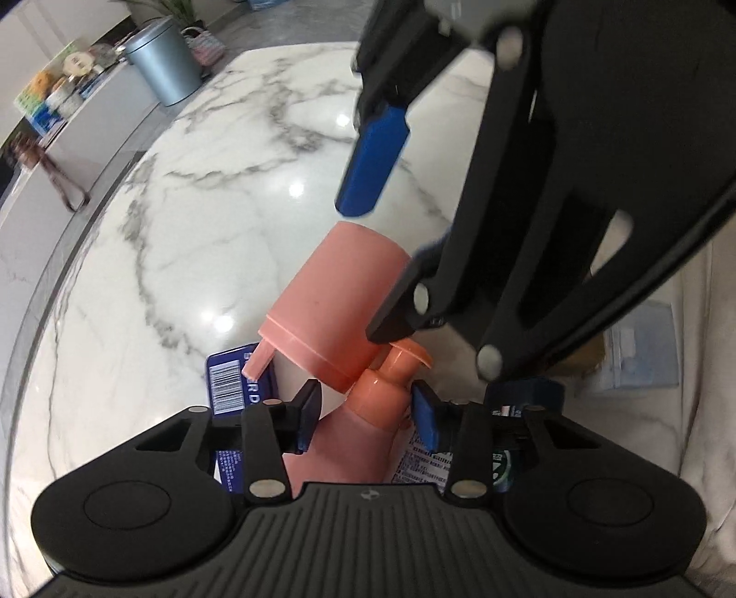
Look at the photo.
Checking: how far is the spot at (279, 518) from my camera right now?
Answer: 5.1 centimetres.
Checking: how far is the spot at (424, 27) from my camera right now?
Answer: 7.2 centimetres.
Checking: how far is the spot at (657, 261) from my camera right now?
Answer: 3.3 centimetres.
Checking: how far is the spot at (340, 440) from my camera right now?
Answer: 13.0 centimetres.
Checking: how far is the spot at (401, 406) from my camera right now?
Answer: 13.4 centimetres.
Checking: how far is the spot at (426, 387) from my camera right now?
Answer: 13.3 centimetres.
